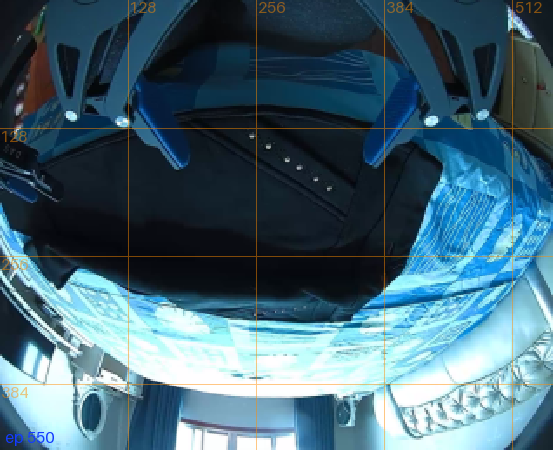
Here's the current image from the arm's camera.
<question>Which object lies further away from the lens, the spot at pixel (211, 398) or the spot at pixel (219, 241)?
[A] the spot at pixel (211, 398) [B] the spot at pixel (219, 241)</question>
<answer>[A]</answer>
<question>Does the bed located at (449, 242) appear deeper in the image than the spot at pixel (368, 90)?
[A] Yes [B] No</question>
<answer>[A]</answer>
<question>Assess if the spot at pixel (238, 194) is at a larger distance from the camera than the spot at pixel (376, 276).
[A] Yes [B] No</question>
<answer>[B]</answer>
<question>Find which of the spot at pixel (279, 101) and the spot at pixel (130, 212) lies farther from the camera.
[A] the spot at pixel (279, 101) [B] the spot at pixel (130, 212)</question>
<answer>[B]</answer>
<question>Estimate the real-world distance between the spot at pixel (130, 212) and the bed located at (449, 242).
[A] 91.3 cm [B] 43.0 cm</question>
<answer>[B]</answer>
